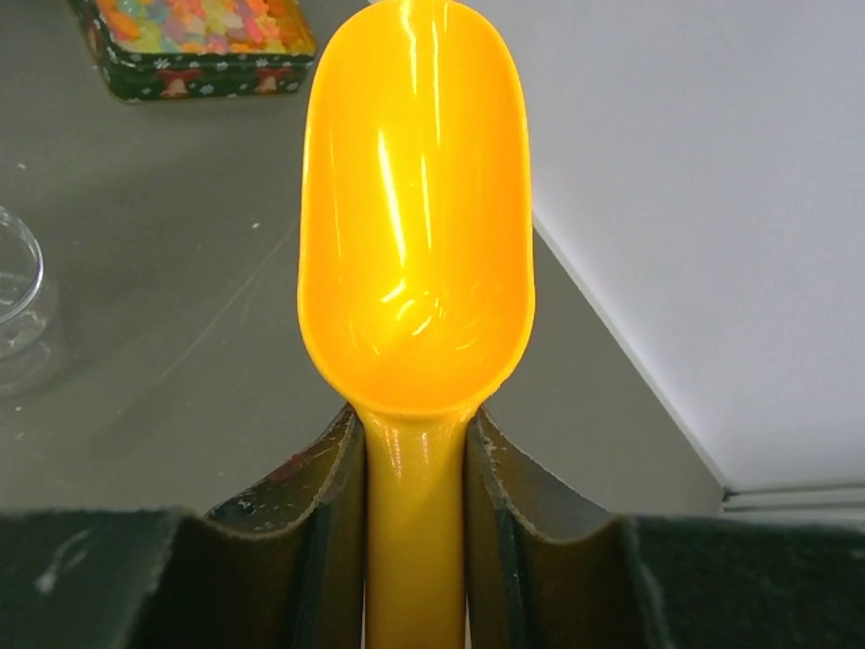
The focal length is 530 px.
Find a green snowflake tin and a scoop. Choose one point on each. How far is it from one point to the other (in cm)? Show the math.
Green snowflake tin: at (218, 64), depth ≈ 43.0 cm
Scoop: at (415, 284), depth ≈ 13.9 cm
Difference in the image plane ≈ 26.7 cm
Depth difference = 43.0 − 13.9 = 29.1 cm
Straight-line distance = √(difference in the image plane² + depth difference²) = √(26.7² + 29.1²) = 39.5 cm
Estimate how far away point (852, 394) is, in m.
0.565
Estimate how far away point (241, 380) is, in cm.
39.9
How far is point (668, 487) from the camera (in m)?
0.631
